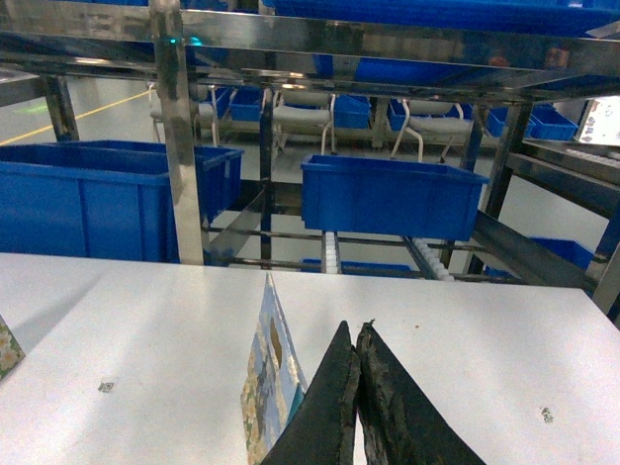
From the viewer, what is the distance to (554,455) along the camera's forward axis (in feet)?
1.21

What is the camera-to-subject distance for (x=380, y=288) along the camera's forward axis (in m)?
0.60

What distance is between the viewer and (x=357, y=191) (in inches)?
39.89

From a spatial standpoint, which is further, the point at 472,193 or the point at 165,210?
the point at 472,193

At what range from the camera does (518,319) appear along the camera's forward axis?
1.797 ft

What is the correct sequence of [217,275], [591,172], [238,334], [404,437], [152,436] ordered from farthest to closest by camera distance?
[591,172] → [217,275] → [238,334] → [152,436] → [404,437]

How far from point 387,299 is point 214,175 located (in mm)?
613

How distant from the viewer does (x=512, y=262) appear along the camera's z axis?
3.053ft

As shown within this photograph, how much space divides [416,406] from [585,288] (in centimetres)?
72.3

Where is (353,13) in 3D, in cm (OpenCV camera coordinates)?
(5.2, -26.1, 47.5)

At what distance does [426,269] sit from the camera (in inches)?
33.88

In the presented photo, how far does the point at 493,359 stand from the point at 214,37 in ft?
1.69

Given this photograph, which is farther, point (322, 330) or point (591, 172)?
point (591, 172)

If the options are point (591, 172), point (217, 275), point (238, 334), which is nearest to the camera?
point (238, 334)

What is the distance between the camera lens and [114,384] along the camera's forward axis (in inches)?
16.55

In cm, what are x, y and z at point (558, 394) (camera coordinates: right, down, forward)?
(27.9, 18.2, 43.2)

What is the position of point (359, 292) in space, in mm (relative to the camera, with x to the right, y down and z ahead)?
(74, 90, 588)

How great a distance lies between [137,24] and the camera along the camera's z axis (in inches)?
18.88

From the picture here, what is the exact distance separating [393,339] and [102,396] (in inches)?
13.16

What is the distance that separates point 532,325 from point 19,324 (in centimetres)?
67.1

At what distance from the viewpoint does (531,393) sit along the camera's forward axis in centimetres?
43.1

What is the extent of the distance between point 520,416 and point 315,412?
0.43 meters
